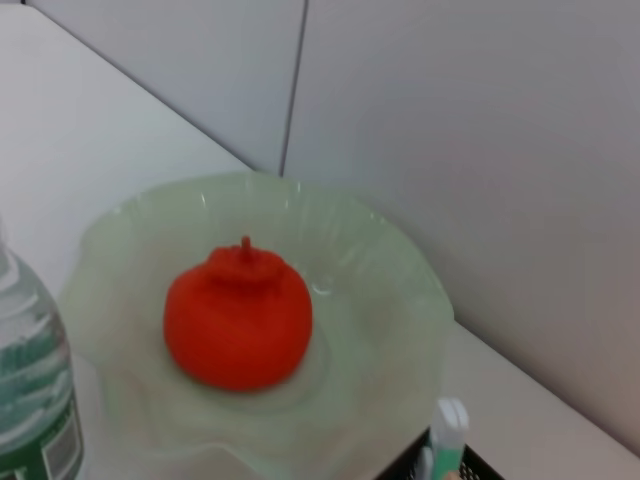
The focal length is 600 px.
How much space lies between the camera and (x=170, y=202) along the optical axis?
394 mm

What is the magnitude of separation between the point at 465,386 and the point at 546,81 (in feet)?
0.627

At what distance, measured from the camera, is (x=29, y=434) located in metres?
0.227

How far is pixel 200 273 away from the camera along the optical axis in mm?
338

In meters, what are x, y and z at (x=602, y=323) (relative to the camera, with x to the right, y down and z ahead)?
(0.164, 0.049, 0.363)

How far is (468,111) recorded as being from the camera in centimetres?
36.4

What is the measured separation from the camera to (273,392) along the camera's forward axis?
0.356m

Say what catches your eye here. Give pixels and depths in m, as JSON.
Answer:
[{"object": "plate", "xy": [400, 299], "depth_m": 0.380}, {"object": "bottle", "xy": [30, 399], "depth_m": 0.219}]

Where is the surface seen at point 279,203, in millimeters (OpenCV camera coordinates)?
(-33, -27, 423)

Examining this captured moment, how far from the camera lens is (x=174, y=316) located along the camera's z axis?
33.9 cm

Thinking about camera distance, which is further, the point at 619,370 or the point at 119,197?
the point at 119,197

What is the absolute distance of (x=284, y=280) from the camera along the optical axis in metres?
0.344

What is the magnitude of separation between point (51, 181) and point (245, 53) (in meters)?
0.179

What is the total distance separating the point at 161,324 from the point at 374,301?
0.440 ft

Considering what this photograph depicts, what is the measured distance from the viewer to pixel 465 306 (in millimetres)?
431

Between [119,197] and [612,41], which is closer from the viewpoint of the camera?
[612,41]

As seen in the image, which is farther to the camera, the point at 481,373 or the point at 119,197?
the point at 119,197
